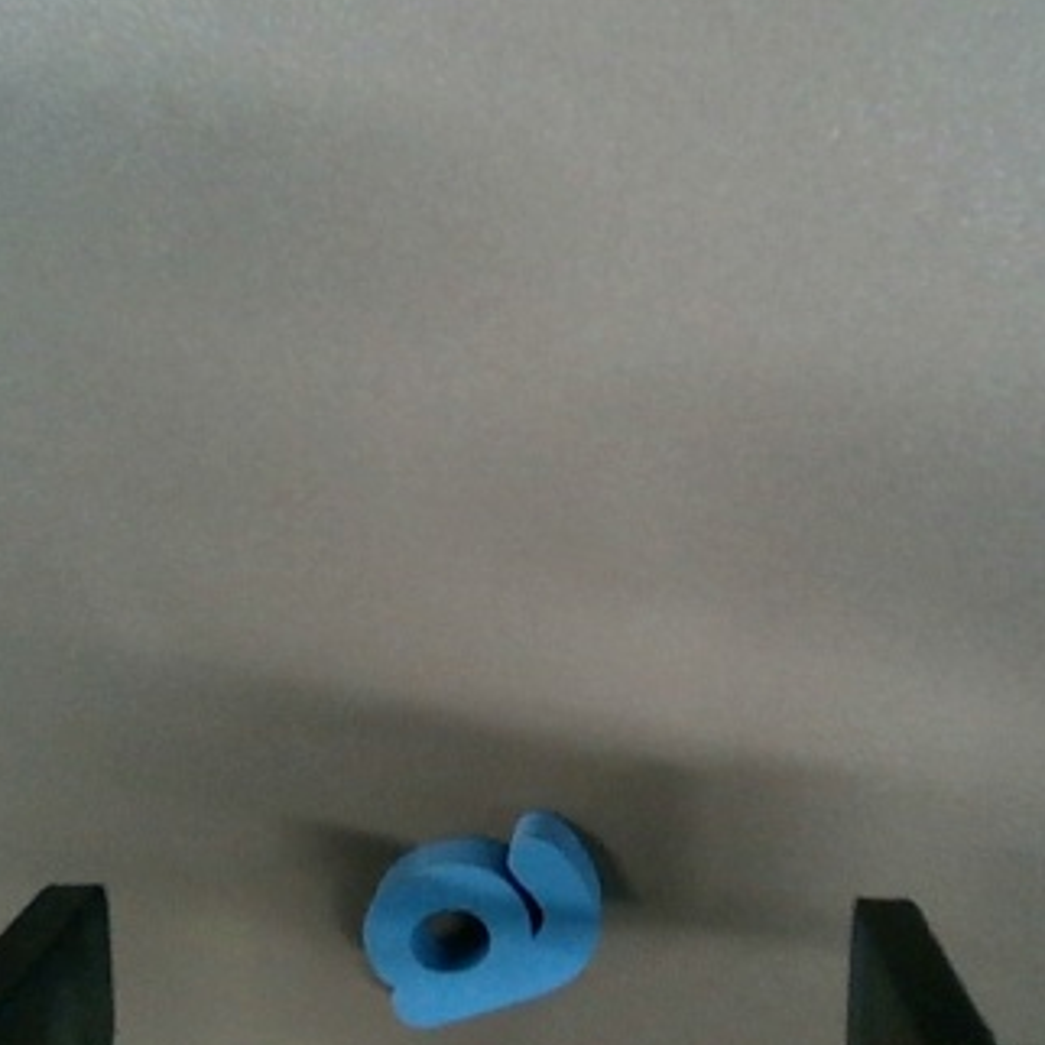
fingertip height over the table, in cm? roughly 1.5 cm
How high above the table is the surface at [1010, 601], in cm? roughly 0.0 cm
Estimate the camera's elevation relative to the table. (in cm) roughly 16.0 cm
